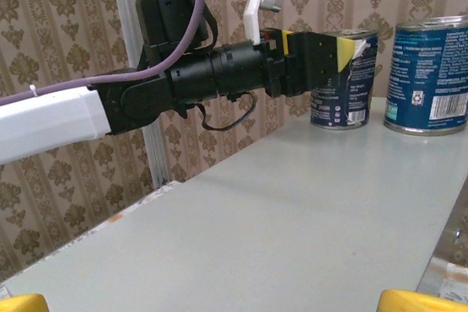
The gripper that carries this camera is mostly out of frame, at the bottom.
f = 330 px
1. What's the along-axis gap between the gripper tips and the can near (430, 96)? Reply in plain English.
10.9 in ahead.
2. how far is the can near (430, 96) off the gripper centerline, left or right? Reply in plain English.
Roughly 9.2 in to the right.
